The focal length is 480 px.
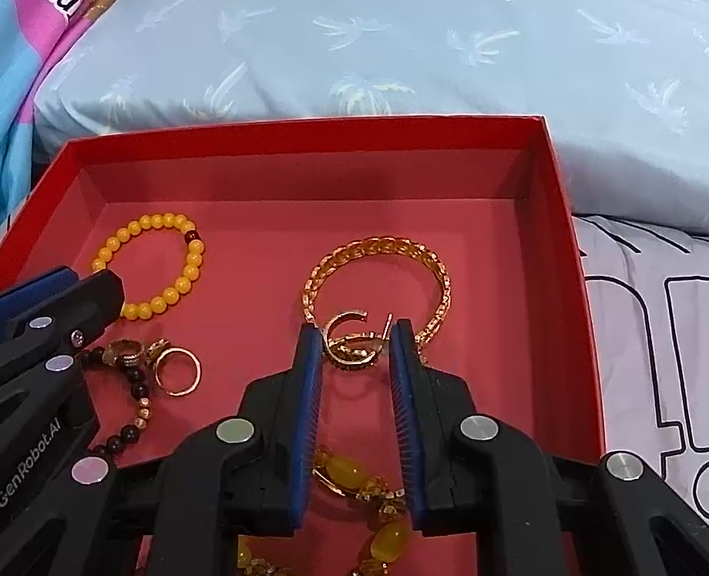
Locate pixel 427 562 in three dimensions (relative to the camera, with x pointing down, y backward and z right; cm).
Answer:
(9.1, -13.7, 2.3)

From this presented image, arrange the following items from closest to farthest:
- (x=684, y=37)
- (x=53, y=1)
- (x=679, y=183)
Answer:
(x=679, y=183), (x=684, y=37), (x=53, y=1)

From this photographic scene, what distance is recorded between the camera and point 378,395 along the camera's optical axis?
173 millimetres

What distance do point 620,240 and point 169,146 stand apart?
0.21 meters

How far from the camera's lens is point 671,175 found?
17.3 cm

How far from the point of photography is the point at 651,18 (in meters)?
0.24

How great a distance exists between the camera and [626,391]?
0.513 feet

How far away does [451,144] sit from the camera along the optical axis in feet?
0.63

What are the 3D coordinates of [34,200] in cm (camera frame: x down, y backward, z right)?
(-3.8, -19.7, -16.0)

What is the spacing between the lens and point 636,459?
2.56 inches

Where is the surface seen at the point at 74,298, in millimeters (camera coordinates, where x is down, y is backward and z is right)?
(6, -130, -86)

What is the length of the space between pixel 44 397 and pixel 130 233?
17.1 centimetres

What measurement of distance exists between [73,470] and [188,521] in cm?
2.5

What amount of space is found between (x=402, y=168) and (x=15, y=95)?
29.6cm

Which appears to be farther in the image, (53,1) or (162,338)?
(53,1)

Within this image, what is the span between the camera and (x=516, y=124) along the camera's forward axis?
0.18 metres

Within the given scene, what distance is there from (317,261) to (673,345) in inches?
6.14

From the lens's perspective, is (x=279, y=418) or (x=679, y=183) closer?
(x=279, y=418)

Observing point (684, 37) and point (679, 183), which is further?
point (684, 37)

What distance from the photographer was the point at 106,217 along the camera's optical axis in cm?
24.4

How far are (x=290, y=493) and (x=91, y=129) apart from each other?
0.30 metres

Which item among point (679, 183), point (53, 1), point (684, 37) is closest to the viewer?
point (679, 183)

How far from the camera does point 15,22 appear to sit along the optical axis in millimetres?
252
